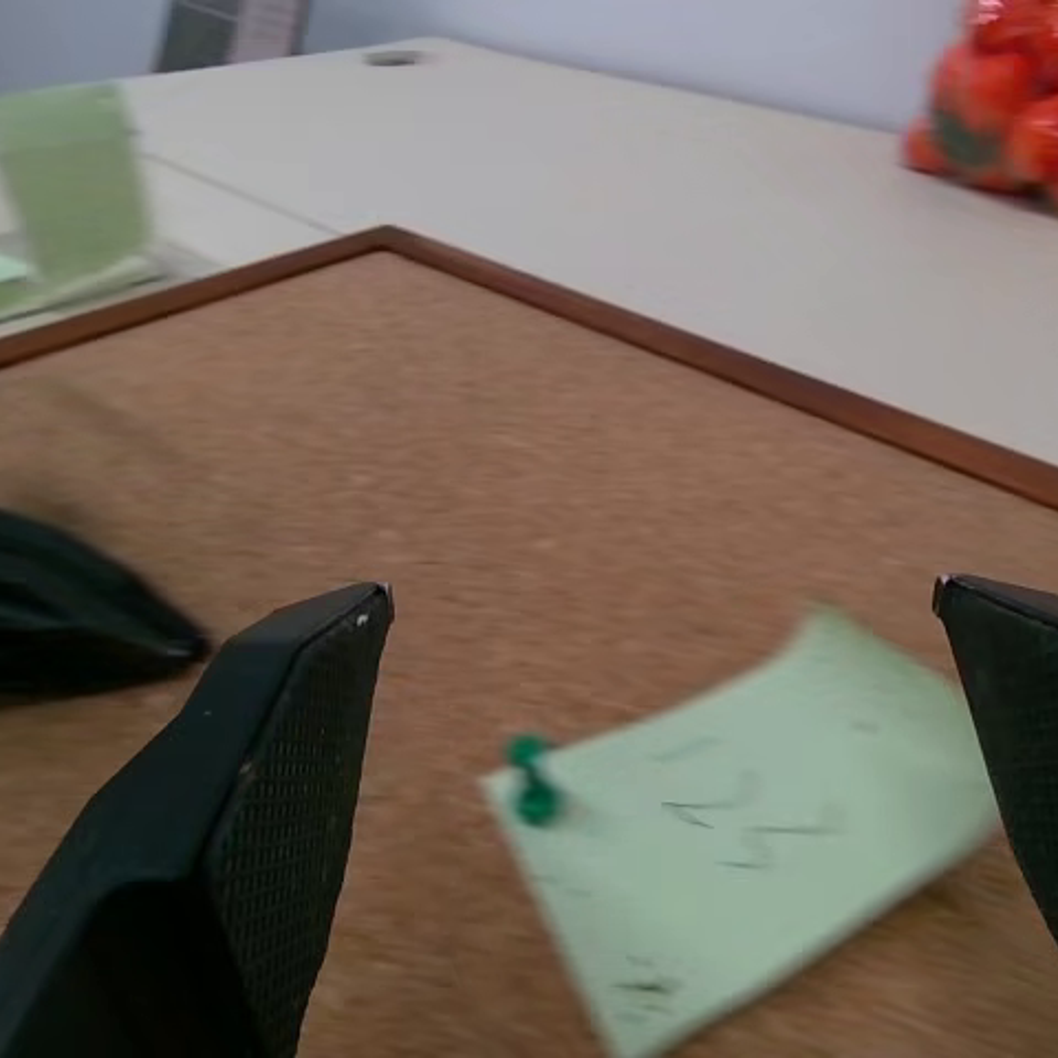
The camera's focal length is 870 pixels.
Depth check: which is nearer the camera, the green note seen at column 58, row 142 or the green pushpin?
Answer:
the green pushpin
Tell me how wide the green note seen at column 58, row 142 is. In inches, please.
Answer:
1.8in
